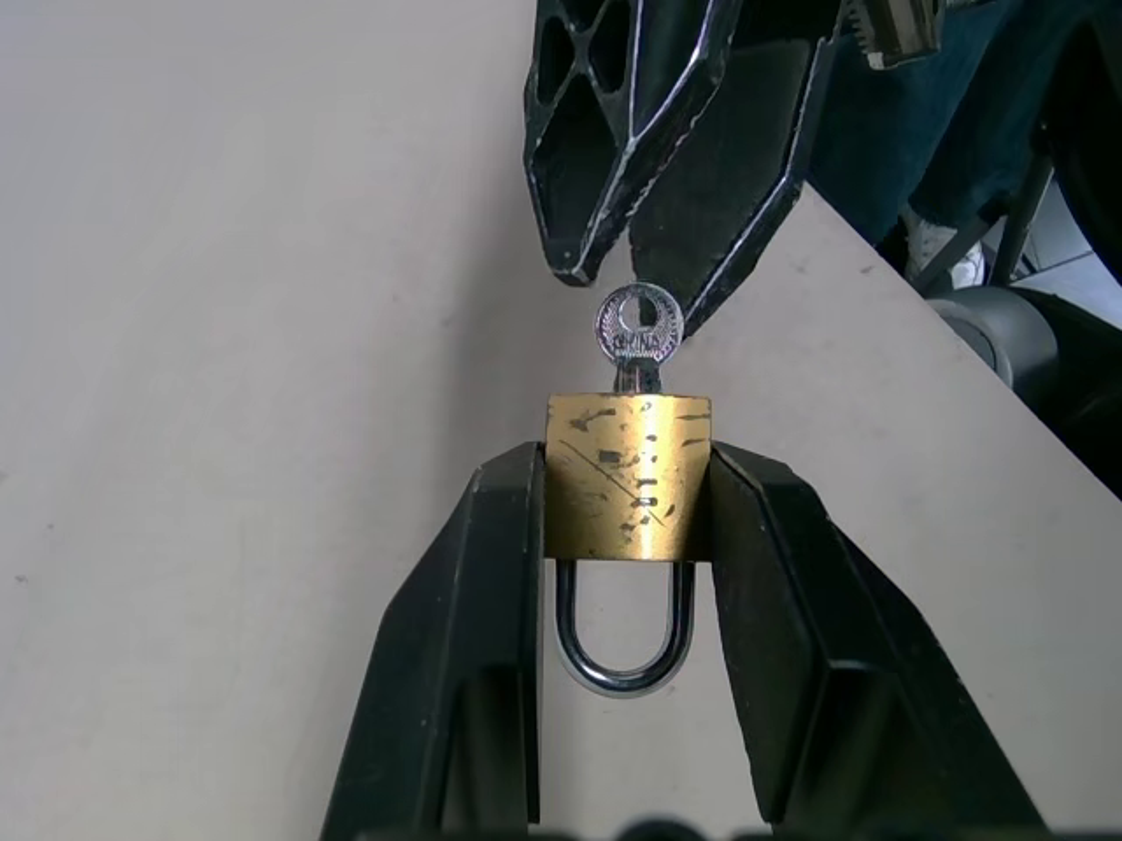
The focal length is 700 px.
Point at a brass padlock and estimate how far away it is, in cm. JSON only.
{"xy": [626, 477], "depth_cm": 8.7}
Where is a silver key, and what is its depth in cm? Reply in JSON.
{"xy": [633, 330], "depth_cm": 9.7}
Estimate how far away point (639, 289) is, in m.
0.09
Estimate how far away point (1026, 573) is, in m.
0.19
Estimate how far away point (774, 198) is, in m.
0.10
